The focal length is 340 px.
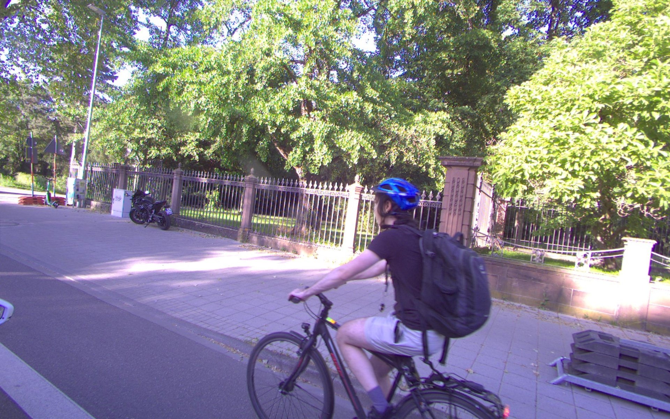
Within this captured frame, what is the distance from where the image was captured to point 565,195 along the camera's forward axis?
5.23 m

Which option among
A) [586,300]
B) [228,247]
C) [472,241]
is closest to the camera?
[472,241]

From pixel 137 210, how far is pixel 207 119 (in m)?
3.94

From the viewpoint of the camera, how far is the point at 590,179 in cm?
510

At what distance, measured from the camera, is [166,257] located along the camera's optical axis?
25.0ft

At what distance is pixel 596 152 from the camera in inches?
196

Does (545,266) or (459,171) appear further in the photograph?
(545,266)

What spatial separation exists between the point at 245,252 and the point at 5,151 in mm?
81121

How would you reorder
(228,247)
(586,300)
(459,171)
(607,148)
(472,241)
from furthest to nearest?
1. (228,247)
2. (459,171)
3. (586,300)
4. (607,148)
5. (472,241)

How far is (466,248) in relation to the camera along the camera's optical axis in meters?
1.66

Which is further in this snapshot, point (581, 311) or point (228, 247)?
point (228, 247)

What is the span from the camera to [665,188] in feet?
16.5

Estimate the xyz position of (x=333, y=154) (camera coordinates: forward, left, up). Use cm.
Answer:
(935, 9, 168)

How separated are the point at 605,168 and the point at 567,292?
248 cm

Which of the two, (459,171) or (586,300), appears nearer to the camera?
(586,300)

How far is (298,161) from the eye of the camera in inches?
393

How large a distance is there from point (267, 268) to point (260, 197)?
10.8 feet

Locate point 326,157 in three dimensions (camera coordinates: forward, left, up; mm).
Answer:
(9232, 282, 1574)

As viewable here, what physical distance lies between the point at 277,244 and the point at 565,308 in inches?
274

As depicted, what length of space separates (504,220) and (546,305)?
814cm

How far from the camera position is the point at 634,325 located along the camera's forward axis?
5.81m

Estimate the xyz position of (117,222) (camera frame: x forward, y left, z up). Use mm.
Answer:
(12108, 7715, -129)

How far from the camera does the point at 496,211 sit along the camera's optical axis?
1344 centimetres
